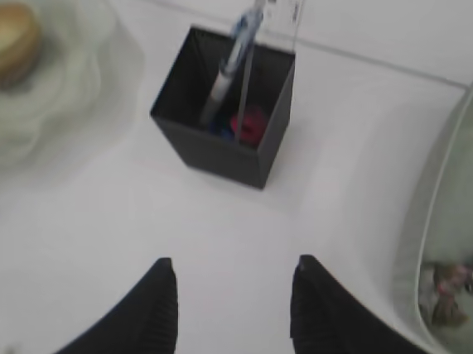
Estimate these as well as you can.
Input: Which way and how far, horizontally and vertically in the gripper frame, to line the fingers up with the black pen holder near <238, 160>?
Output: right: 0.7 cm / down: 2.5 cm
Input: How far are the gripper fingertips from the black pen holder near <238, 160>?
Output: 15.5 cm
